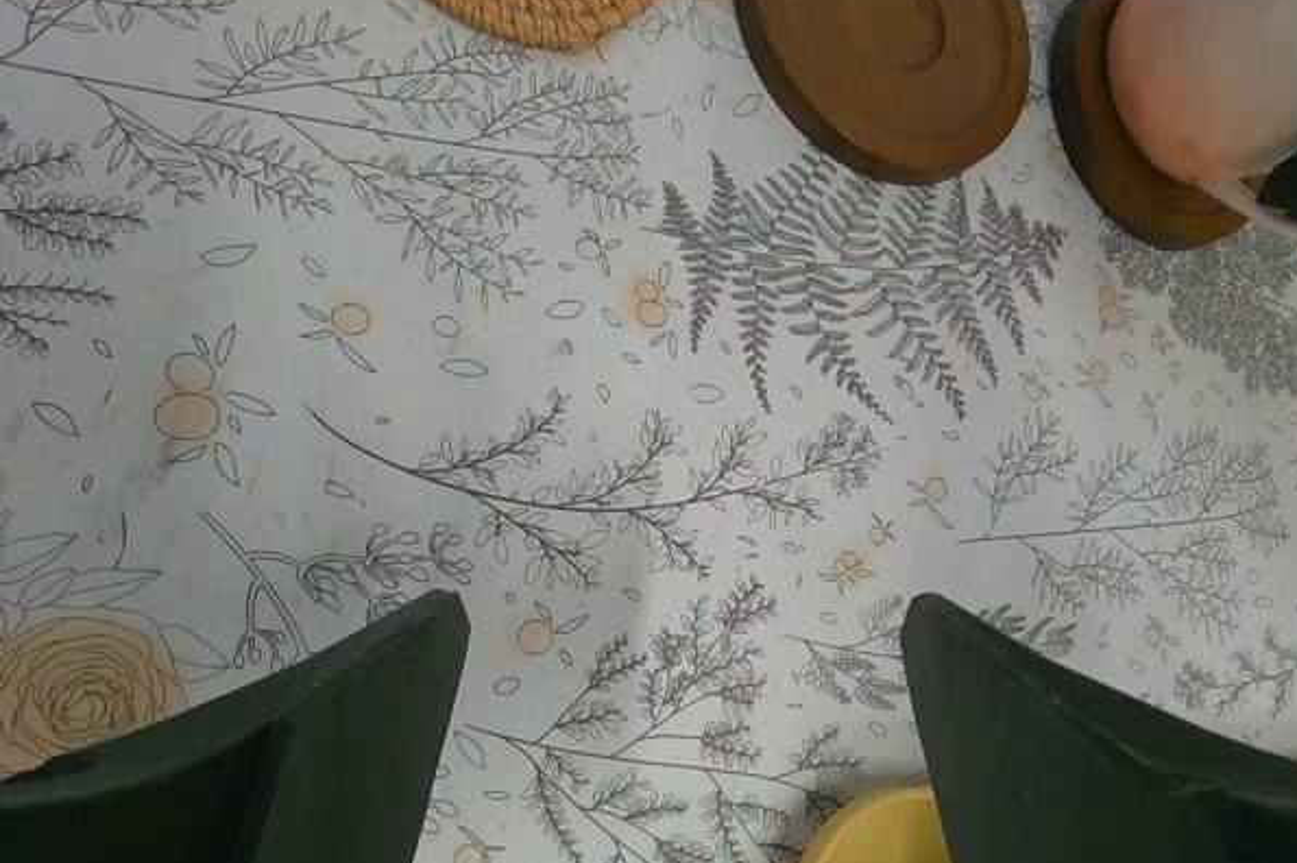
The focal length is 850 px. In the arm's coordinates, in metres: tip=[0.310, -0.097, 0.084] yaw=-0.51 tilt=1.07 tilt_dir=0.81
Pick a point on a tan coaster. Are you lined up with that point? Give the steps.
Tan coaster: at (550, 9)
Spot straight below the gripper: (566, 615)
Error right in the picture ≈ -0.010 m
Error up in the picture ≈ 0.162 m
Picture right, in the arm's axes = (cos(yaw), sin(yaw)) = (cos(-0.51), sin(-0.51)) = (0.873, -0.488)
Picture up, in the arm's axes = (-sin(yaw), cos(yaw)) = (0.488, 0.873)
Move = error right × picture right + error up × picture up = -0.010 × (0.873, -0.488) + 0.162 × (0.488, 0.873) = (0.070, 0.146) m
New position = tip + move = (0.310, -0.097) + (0.070, 0.146) = (0.380, 0.049) m
Length of the move = √(0.070² + 0.146²) = 0.162 m
Lined up (within 0.02 m)? 0.162 ≥ 0.02, so no
